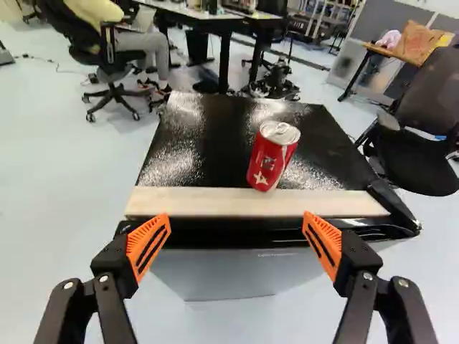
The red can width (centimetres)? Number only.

5.5

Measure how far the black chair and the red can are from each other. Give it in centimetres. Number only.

126.9

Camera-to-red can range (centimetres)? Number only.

23.0

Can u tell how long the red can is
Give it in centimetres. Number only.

11.0

